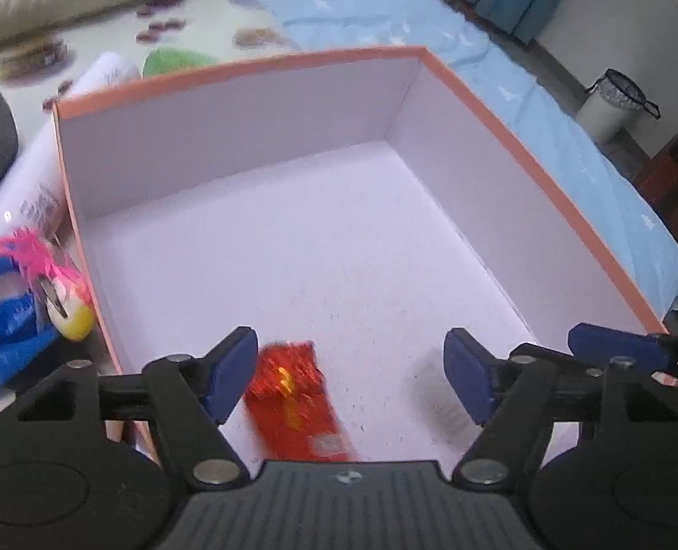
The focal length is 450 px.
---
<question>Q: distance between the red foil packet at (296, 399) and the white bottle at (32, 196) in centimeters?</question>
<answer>about 22.6 centimetres</answer>
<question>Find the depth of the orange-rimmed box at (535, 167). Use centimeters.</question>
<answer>about 31.0 centimetres</answer>
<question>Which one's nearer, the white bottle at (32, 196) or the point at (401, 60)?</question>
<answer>the white bottle at (32, 196)</answer>
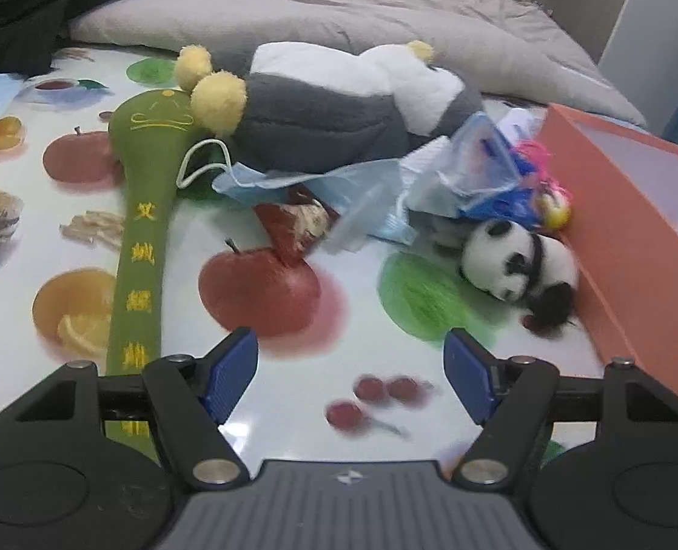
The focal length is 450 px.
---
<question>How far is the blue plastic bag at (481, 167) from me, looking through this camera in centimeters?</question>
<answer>about 31.6 centimetres</answer>
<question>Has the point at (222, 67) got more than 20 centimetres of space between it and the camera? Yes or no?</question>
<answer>yes</answer>
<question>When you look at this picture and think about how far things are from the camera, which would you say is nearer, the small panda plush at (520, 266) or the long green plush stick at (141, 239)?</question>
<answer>the long green plush stick</answer>
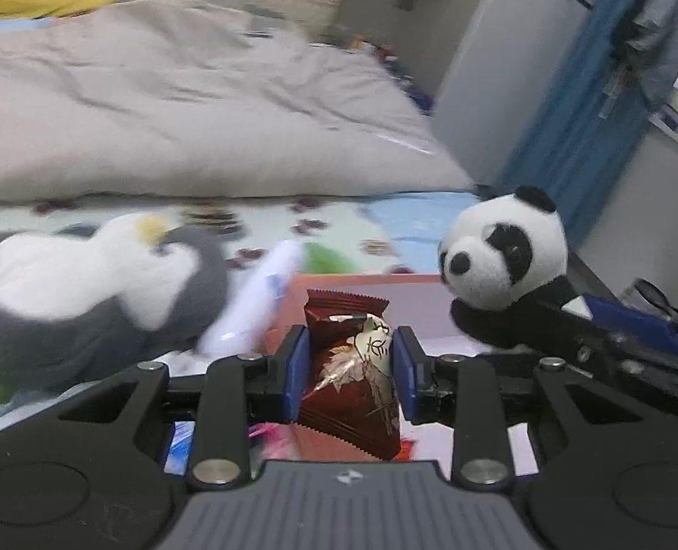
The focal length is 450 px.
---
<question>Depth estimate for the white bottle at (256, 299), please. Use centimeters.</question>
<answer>about 50.4 centimetres</answer>
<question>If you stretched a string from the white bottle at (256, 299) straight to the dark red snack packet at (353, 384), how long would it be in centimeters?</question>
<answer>about 37.0 centimetres</answer>
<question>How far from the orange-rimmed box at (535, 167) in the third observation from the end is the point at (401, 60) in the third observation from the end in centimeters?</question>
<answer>about 14.6 centimetres</answer>
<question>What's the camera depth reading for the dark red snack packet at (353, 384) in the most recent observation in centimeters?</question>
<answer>about 14.7 centimetres</answer>
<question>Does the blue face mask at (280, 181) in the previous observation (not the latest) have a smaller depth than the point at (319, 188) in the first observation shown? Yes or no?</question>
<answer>yes</answer>
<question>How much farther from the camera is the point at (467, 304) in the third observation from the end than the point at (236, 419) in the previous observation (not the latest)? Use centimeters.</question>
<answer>13.4 centimetres</answer>
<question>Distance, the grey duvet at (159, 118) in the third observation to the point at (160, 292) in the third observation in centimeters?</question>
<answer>about 39.1 centimetres</answer>
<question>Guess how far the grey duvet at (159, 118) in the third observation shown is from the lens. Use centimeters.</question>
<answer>about 66.5 centimetres</answer>
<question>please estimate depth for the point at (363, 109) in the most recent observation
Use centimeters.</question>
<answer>about 117.2 centimetres</answer>
